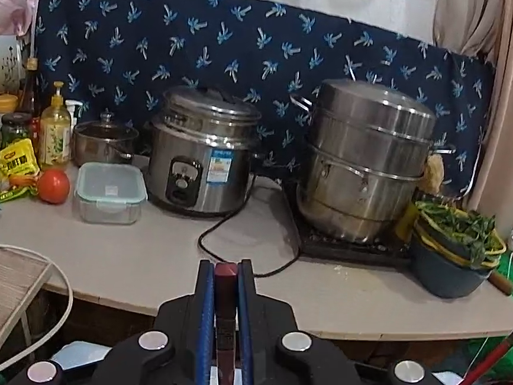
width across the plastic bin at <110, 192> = 14.7 cm
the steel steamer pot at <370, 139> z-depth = 66.3 cm
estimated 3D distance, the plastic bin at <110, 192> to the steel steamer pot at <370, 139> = 52.4 cm
